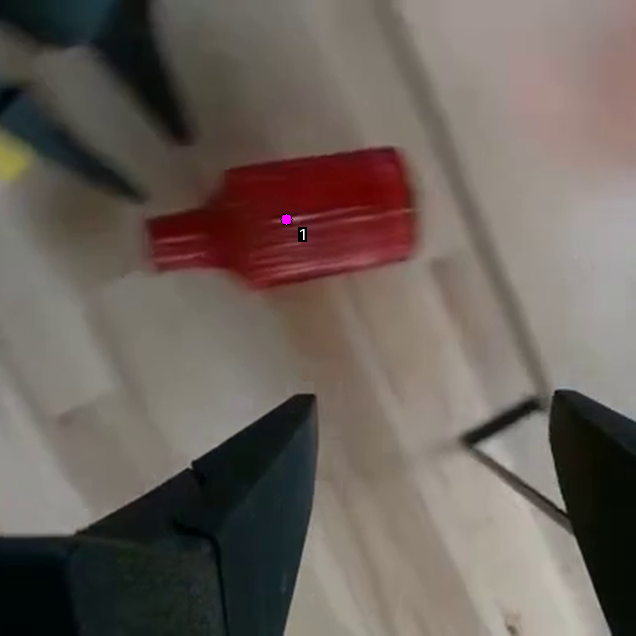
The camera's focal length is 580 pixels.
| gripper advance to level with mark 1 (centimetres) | 16.3 |
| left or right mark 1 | left |
